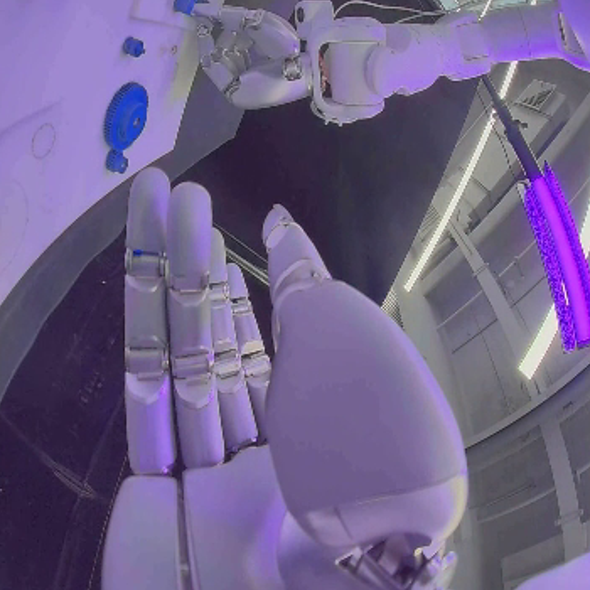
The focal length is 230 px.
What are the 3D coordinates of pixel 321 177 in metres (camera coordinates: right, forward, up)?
(0.138, 1.154, 0.504)

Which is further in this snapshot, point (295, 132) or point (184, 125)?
point (295, 132)

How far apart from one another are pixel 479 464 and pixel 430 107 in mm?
2009

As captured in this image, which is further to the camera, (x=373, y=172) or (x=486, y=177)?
(x=486, y=177)

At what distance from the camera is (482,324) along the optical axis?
7.236ft

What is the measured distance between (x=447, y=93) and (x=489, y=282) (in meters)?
1.576

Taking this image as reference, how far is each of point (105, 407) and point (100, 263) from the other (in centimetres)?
43.4

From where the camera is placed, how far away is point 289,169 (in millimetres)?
1121

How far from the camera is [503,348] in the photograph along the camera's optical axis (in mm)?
1923

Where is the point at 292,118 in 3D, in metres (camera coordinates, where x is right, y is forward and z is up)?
(-0.016, 1.030, 0.719)

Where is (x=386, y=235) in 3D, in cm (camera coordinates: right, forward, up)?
(56.4, 131.4, 29.9)

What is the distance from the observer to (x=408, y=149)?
1.140 m

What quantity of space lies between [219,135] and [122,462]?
82.2 centimetres

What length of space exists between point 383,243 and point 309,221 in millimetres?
484

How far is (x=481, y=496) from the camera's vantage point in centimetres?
124.7

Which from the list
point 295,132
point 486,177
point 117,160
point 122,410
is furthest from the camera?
point 486,177

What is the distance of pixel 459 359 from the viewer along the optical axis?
235.4 centimetres

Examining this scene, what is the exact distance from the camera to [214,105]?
41.2cm

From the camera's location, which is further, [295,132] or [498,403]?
[498,403]

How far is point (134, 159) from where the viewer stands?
0.241 metres

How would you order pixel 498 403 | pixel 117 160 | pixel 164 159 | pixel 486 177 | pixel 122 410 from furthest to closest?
pixel 486 177 → pixel 498 403 → pixel 122 410 → pixel 164 159 → pixel 117 160

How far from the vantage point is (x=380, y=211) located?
1.255 metres

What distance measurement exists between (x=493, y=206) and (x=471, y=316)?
1327 mm
